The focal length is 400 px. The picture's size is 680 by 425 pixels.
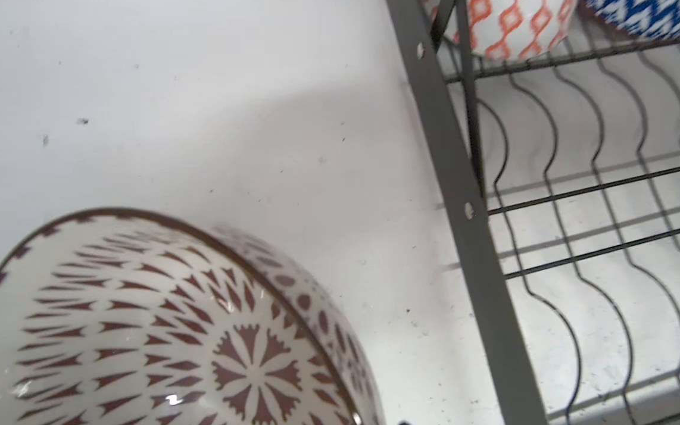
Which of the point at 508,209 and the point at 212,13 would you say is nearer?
the point at 508,209

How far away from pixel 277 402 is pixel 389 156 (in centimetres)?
17.7

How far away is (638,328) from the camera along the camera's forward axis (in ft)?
0.720

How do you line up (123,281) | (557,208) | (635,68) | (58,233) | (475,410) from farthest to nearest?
(635,68), (557,208), (475,410), (123,281), (58,233)

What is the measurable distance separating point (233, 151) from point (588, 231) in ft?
0.768

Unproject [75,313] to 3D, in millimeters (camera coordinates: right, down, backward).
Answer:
(-76, 28, -125)

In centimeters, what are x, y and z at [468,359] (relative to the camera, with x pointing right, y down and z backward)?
(7.7, 8.2, -23.1)

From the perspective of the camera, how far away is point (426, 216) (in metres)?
0.260

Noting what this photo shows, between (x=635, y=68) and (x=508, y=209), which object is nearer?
(x=508, y=209)

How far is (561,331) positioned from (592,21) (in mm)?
221

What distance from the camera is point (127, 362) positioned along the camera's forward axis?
0.135 meters

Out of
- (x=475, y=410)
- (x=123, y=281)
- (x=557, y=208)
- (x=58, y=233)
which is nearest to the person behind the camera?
(x=58, y=233)

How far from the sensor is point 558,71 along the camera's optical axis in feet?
0.911

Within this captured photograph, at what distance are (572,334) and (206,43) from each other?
0.303 metres

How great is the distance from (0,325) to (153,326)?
3.7cm

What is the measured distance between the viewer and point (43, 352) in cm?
12.3

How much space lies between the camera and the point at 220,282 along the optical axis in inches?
5.13

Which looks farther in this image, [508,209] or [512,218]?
[512,218]

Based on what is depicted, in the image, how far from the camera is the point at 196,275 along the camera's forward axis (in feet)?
0.428

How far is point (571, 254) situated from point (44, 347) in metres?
0.254

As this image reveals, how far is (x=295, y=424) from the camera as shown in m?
0.128

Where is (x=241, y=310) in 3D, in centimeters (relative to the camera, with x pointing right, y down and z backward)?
(-3.1, 2.9, -13.3)

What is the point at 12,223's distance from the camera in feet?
0.851
